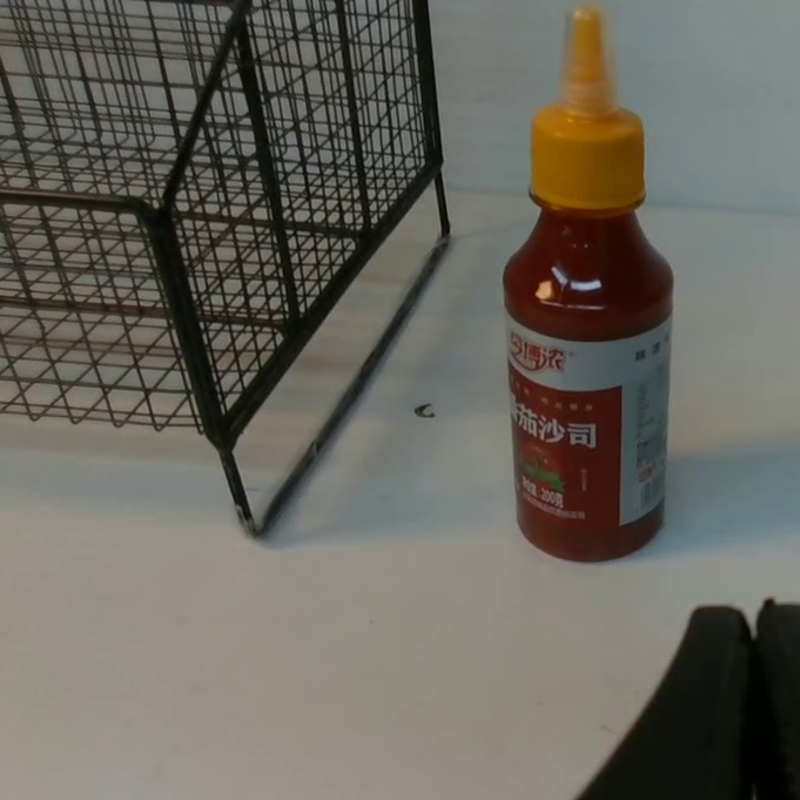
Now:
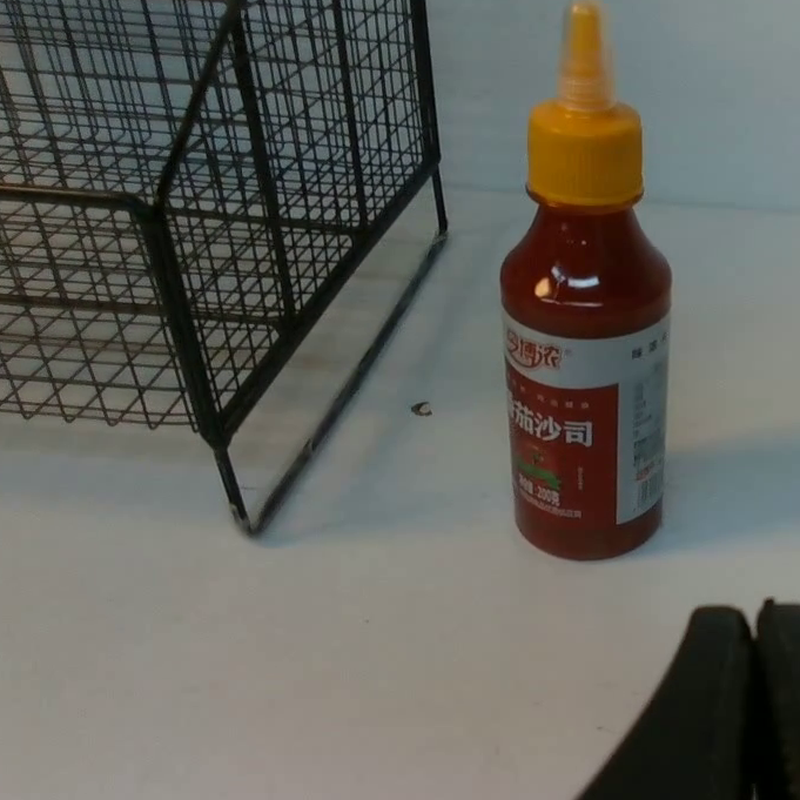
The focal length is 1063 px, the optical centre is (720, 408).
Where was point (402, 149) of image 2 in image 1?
[405, 153]
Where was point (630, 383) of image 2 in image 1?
[633, 385]
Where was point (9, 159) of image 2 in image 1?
[14, 162]
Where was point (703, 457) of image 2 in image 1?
[703, 459]
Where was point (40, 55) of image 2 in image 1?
[45, 59]
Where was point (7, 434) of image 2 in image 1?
[13, 435]
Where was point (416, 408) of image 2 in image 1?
[419, 410]
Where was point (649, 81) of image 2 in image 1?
[650, 85]
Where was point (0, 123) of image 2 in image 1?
[5, 127]
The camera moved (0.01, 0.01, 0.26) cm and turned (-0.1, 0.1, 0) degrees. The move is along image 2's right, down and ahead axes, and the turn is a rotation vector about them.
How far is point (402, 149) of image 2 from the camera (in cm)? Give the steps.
In image 1: (405, 153)
Lens distortion: small
Without the rotation = (405, 153) rotated by (0.1, -0.1, 0) degrees = (403, 151)
Parallax in y = 151 - 149 = 2 px, too small to triangulate
Depth by eye ≈ 53.1 cm
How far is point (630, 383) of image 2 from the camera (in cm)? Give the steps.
In image 1: (633, 385)
Lens distortion: small
Without the rotation = (633, 385) rotated by (0.1, -0.1, 0) degrees = (631, 383)
Parallax in x = 631 - 630 = 1 px, too small to triangulate
Depth by eye ≈ 31.3 cm
